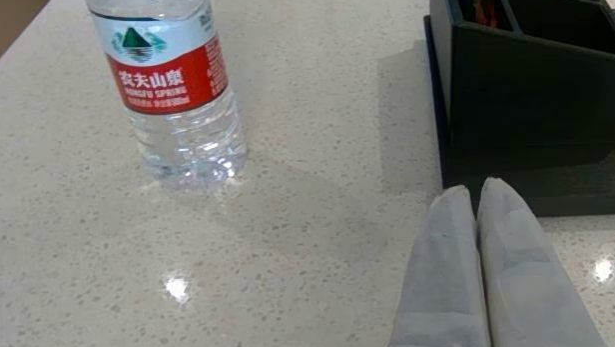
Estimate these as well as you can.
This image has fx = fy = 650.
<question>What's the distance to the surface at (523,47) from the camera position? [centimeters]</question>
<answer>35.4 cm</answer>
<question>How far would I have to move to get from the surface at (27,79) to the surface at (523,47) in a straight line? [centimeters]</question>
<answer>40.7 cm</answer>
<question>So how far is the surface at (420,53) from the surface at (370,346)? [centimeters]</question>
<answer>29.3 cm</answer>
<question>whats closer to the camera the surface at (291,154) or the surface at (420,53)</question>
<answer>the surface at (291,154)</answer>
<question>Please tell me the depth of the surface at (355,271) as seen from the camera. [centimeters]</question>
<answer>35.7 cm</answer>
